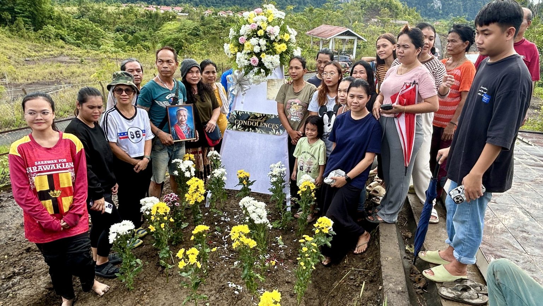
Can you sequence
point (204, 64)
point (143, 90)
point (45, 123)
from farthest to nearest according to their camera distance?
point (204, 64), point (143, 90), point (45, 123)

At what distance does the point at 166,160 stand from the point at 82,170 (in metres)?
1.38

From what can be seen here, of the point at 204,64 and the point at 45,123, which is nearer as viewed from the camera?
the point at 45,123

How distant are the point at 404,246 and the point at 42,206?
3.33 metres

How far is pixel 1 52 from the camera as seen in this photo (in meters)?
21.1

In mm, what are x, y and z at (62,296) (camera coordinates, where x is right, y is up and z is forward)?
(-1836, -1263, 2863)

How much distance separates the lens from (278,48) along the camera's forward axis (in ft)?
14.2

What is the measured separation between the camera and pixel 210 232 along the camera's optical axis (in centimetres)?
389

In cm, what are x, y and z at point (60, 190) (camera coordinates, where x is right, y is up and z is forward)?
(-170, -30, 262)

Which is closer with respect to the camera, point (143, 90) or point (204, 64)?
point (143, 90)

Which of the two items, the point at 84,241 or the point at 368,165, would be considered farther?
the point at 368,165

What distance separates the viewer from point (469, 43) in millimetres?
3588

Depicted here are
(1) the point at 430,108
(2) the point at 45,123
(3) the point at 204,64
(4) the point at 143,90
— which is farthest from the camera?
(3) the point at 204,64

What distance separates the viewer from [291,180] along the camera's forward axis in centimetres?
444

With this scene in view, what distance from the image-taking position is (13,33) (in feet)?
83.8

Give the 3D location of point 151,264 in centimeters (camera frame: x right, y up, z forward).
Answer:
(-124, -115, 338)

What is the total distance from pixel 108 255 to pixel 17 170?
1350 millimetres

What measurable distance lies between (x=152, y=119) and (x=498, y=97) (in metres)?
3.46

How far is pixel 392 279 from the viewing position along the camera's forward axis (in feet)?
9.18

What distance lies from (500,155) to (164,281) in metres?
3.01

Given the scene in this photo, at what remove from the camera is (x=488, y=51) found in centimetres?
215

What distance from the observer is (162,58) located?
3781mm

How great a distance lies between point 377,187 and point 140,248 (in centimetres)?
307
